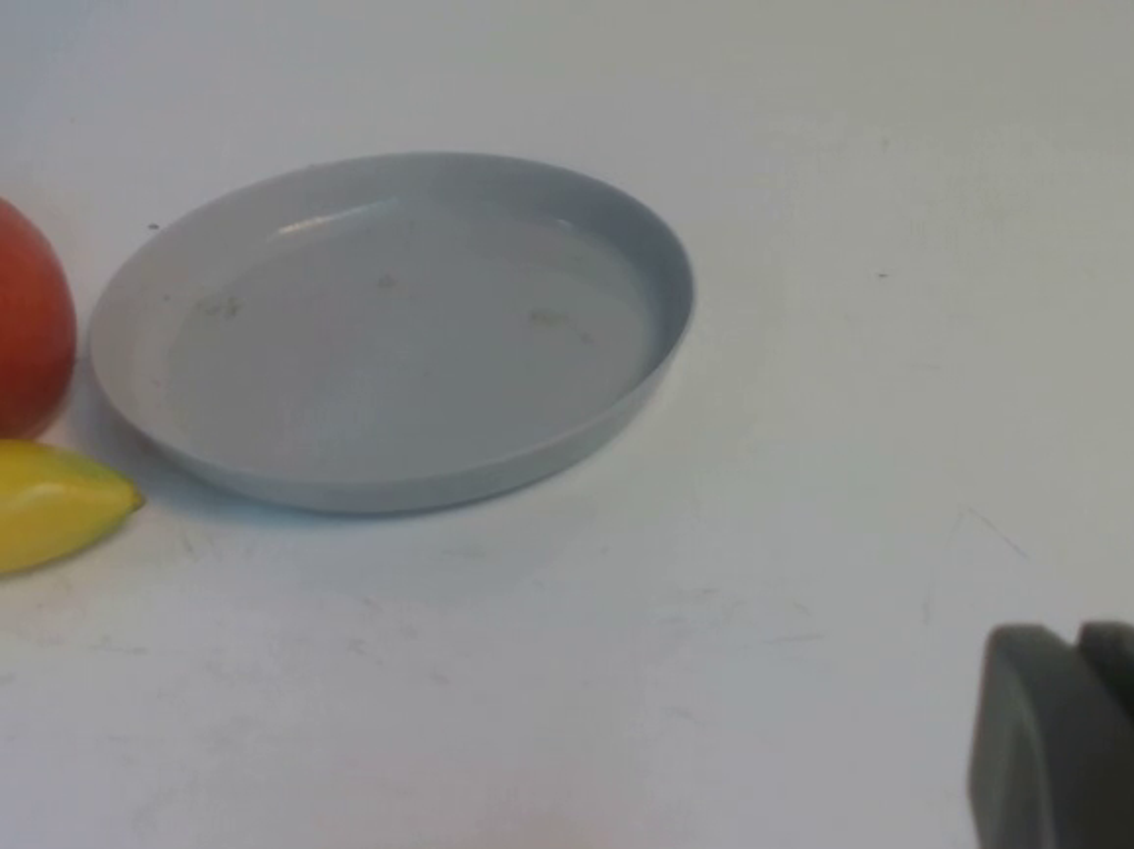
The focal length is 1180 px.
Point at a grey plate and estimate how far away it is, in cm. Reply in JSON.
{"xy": [393, 336], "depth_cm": 37.9}
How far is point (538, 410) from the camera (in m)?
0.350
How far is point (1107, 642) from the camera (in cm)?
11.1
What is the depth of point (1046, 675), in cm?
10.2
